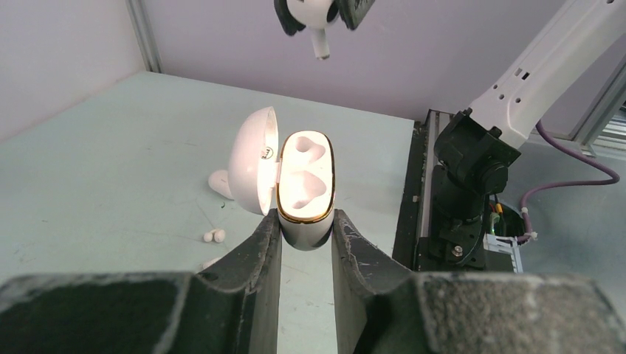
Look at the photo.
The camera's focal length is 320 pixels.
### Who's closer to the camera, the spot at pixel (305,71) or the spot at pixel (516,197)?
the spot at pixel (516,197)

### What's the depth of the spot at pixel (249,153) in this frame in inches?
4.5 inches

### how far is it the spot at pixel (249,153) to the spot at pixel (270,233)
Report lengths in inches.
1.2 inches

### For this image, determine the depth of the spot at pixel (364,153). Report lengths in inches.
23.0 inches

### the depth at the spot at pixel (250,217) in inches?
17.9 inches

